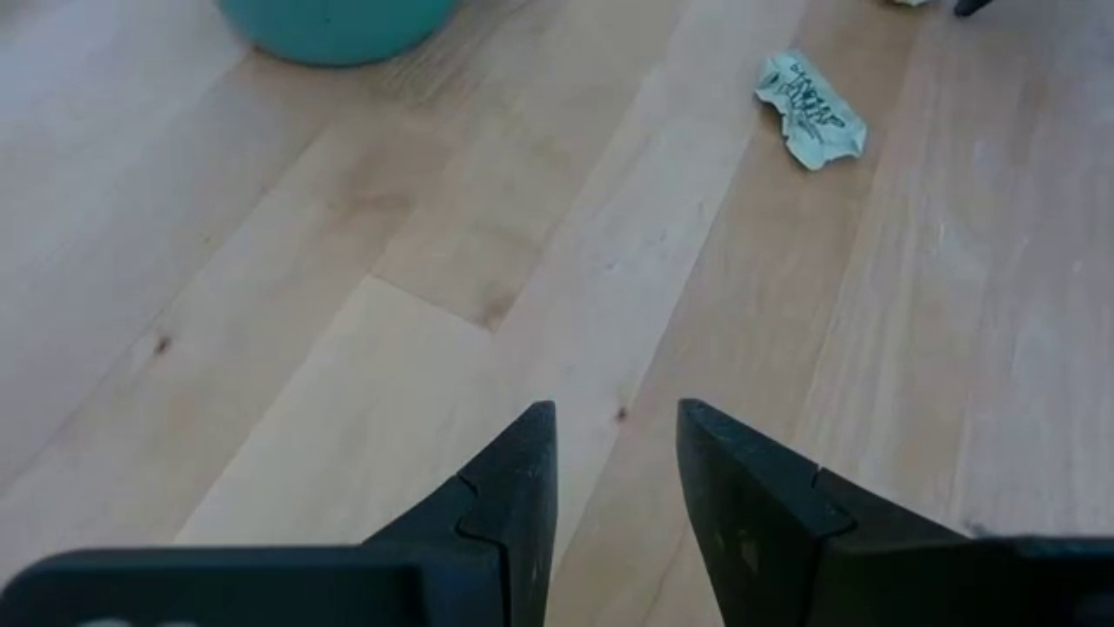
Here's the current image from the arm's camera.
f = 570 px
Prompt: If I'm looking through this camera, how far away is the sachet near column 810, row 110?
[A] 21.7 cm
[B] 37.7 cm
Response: [A]

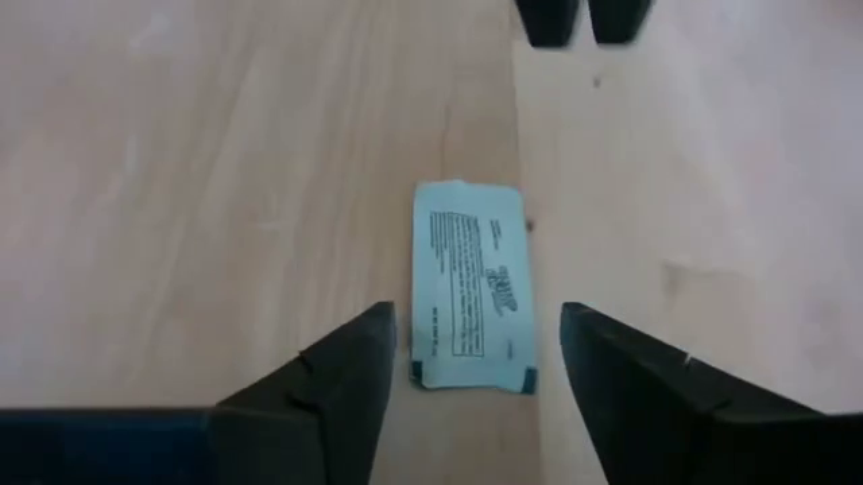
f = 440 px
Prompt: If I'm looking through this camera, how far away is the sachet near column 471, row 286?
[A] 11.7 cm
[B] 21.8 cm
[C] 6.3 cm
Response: [A]

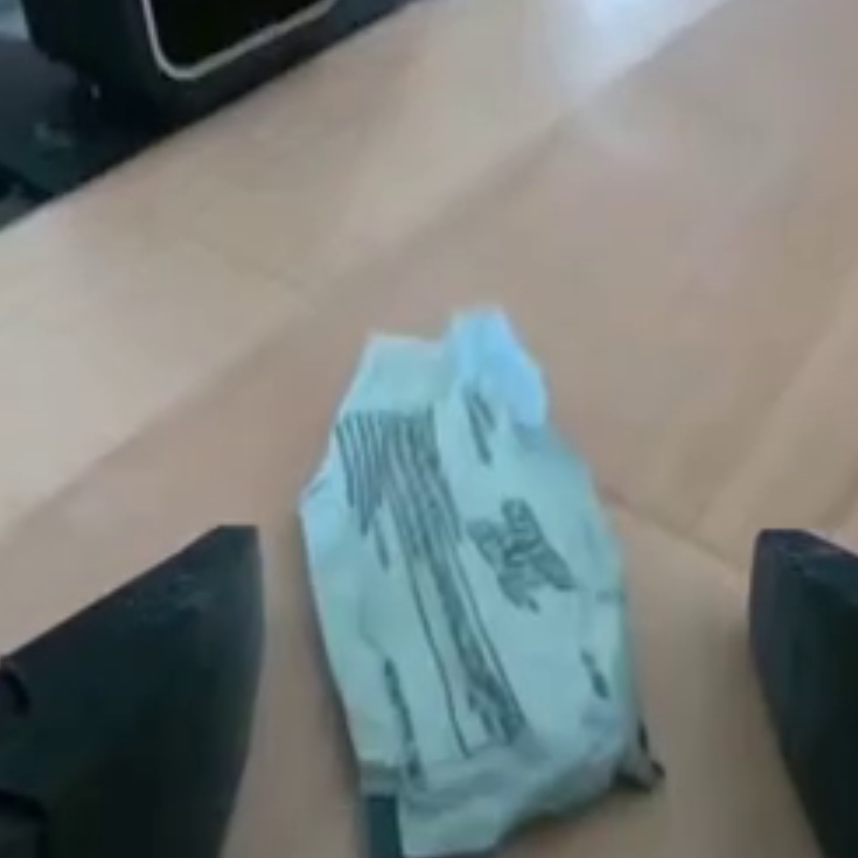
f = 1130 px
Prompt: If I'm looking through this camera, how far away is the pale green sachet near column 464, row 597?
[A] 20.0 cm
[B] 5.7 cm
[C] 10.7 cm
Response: [C]

